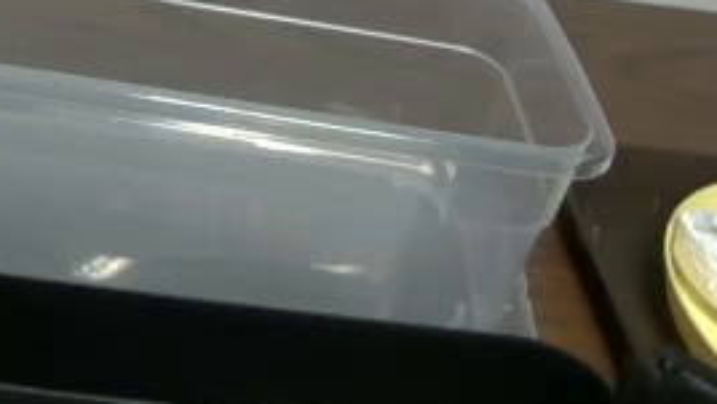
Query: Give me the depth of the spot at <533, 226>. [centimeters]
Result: 28.7 cm or so.
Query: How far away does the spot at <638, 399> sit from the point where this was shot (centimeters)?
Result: Around 9.5 cm.
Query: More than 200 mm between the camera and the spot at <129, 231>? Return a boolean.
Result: True
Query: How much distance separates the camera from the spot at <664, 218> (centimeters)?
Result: Close to 42.8 cm.
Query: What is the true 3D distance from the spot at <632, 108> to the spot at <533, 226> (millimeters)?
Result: 256 mm or so.
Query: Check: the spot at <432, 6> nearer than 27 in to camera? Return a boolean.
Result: True
